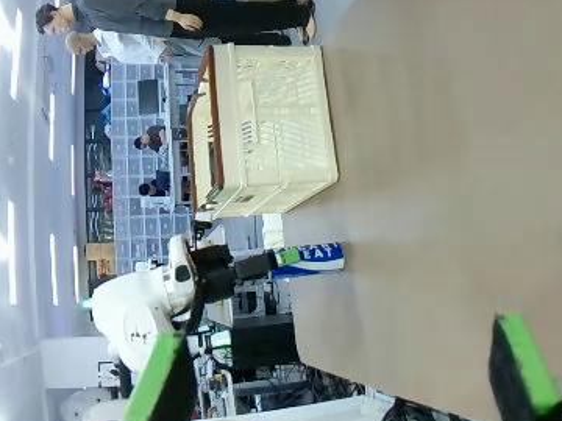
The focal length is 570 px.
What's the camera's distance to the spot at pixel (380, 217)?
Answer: Approx. 30.7 in.
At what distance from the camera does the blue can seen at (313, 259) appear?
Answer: Approx. 34.5 in.
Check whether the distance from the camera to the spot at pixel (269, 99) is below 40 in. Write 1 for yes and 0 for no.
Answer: 1
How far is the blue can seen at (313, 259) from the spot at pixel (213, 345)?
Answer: Approx. 75.9 in.
